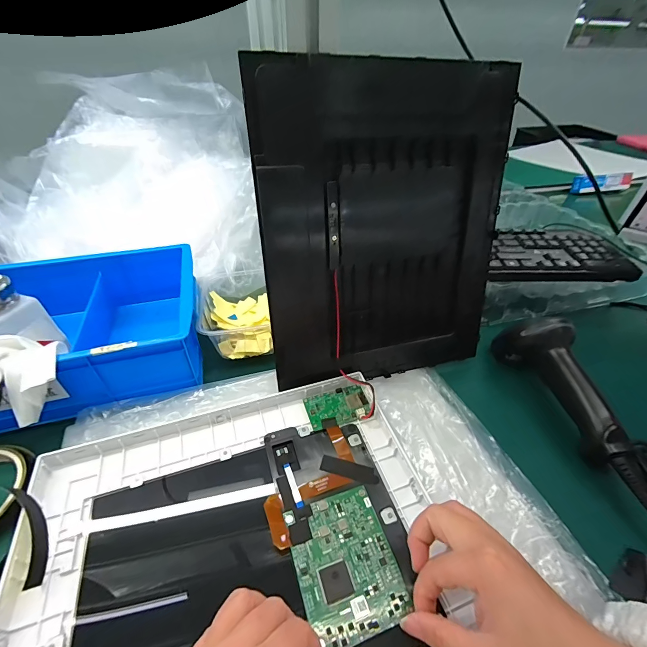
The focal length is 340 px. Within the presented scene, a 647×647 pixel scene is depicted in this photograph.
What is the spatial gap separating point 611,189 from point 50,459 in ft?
4.120

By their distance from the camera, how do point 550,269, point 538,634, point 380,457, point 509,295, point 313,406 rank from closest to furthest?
point 538,634 < point 380,457 < point 313,406 < point 550,269 < point 509,295

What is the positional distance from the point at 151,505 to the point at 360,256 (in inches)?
31.48

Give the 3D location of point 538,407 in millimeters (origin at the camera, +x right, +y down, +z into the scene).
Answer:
(239, 93, 375)

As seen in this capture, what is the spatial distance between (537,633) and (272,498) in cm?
18.4

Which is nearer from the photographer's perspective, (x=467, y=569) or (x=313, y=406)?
(x=467, y=569)

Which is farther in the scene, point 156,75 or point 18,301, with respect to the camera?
point 156,75

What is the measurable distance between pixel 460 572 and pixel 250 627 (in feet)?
0.390

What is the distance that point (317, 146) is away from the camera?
26.7 centimetres

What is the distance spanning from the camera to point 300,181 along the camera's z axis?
273mm

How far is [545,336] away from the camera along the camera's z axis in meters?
0.371

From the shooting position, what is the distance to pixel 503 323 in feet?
1.556

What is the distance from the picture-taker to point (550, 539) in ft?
0.871

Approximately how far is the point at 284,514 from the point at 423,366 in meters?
0.227

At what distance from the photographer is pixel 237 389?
362 mm

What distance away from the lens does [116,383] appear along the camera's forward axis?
0.343 m

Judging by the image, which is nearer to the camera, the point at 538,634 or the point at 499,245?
the point at 538,634

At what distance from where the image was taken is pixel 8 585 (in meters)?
0.230

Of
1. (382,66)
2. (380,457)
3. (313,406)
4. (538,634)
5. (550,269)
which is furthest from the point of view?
(550,269)

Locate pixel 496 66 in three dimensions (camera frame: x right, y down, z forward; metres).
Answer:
(0.146, -0.216, 0.285)

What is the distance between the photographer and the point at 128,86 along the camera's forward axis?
0.539 m

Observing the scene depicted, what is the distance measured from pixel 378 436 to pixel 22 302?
0.367 m

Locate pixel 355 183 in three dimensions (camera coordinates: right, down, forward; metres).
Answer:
(0.028, -0.121, 0.292)
